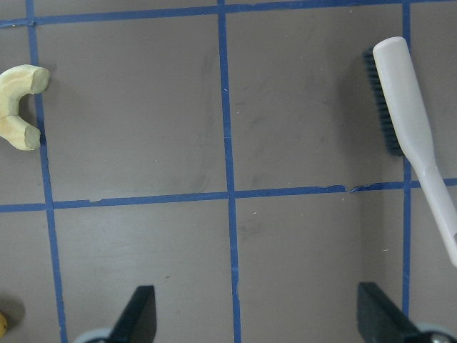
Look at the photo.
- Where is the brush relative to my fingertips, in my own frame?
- Move the gripper 193 millimeters right, 89 millimeters up and 236 millimeters forward.
